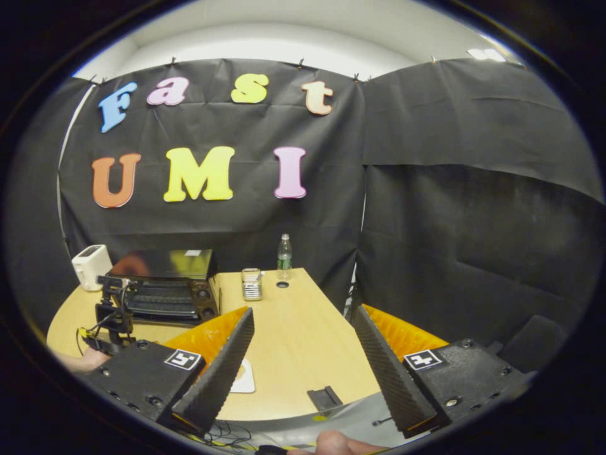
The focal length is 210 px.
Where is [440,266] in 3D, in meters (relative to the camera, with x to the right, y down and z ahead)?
(0.591, 0.185, 0.710)

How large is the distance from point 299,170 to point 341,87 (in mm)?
736

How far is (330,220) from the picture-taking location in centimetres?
119.3

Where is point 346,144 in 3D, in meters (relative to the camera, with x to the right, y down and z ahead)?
(0.260, -0.567, 1.106)

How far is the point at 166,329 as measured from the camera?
428 mm

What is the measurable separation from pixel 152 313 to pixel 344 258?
3.701 ft

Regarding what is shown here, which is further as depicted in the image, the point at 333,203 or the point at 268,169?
the point at 333,203

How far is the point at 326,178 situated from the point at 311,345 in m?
0.967

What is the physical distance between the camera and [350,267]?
1.326 metres

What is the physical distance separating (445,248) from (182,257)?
1.011 metres

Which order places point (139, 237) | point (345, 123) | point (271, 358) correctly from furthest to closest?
point (345, 123), point (139, 237), point (271, 358)

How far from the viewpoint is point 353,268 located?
1333 millimetres

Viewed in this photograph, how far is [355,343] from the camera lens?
1.527 ft

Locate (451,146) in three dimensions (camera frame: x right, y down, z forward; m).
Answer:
(0.599, -0.375, 0.594)

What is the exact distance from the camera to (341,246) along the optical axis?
125.3 centimetres

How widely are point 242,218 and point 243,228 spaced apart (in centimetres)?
6.0

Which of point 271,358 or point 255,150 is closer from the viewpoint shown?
point 271,358

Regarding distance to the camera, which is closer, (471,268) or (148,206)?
(471,268)

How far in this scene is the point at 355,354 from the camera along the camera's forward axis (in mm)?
421

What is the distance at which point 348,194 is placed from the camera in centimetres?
117.2

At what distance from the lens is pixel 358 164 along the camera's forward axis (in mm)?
1145

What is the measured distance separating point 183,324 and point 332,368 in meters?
0.436

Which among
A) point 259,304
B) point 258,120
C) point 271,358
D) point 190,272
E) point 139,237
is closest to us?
point 271,358
